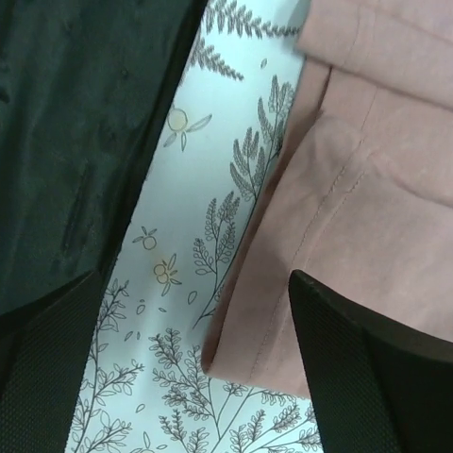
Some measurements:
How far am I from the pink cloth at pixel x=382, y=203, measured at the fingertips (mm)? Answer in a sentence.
The Euclidean distance from the gripper fingertips to the pink cloth is 86 mm.
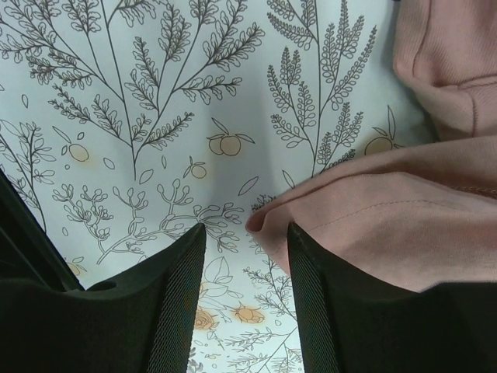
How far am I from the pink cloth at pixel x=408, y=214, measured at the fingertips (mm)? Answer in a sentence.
The Euclidean distance from the gripper fingertips to the pink cloth is 72 mm.
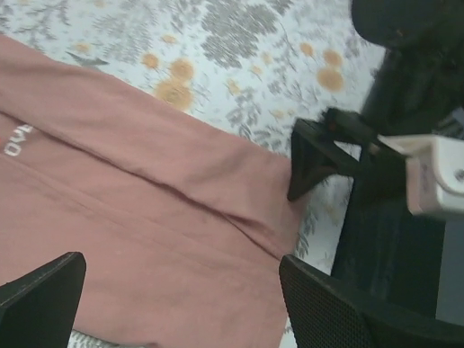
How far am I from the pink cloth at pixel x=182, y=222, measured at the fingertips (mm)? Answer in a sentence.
The Euclidean distance from the gripper fingertips to the pink cloth is 206 mm.
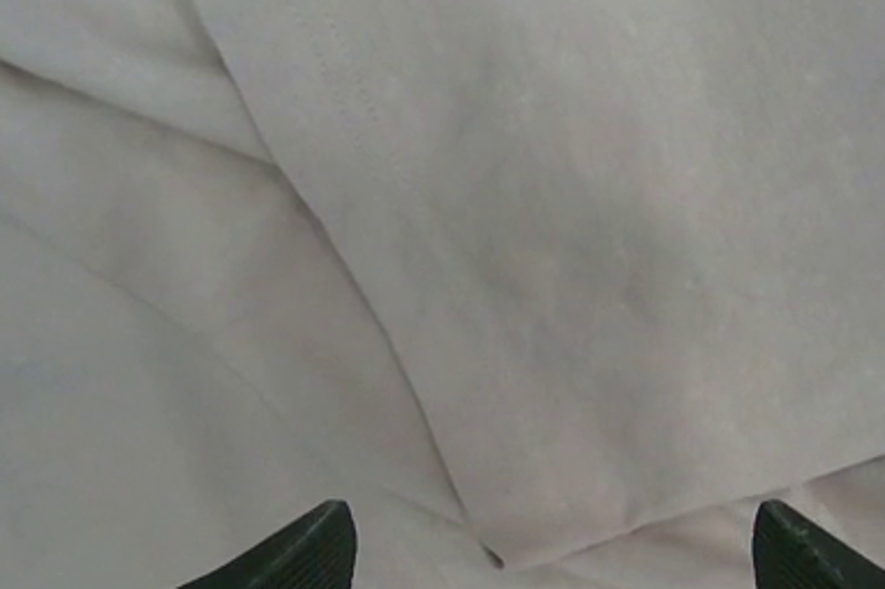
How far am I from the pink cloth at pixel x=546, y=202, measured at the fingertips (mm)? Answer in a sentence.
The Euclidean distance from the gripper fingertips to the pink cloth is 103 mm.
